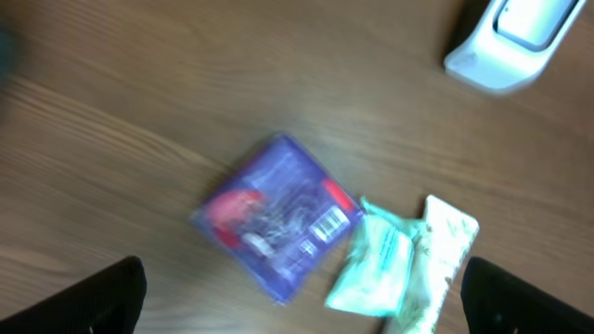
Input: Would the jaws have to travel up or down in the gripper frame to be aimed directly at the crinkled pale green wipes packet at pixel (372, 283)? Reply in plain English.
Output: It's down in the gripper's frame.
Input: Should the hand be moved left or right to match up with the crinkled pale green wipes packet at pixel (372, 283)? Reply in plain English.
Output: Should be right.
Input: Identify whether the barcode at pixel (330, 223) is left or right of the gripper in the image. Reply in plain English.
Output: Easy: right.
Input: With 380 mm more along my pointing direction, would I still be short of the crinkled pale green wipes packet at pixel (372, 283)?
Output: nope
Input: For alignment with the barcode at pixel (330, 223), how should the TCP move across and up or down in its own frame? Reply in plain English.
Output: It's 32 mm right and 106 mm down.
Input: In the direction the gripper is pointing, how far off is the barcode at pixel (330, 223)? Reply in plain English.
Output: Around 170 mm to go.
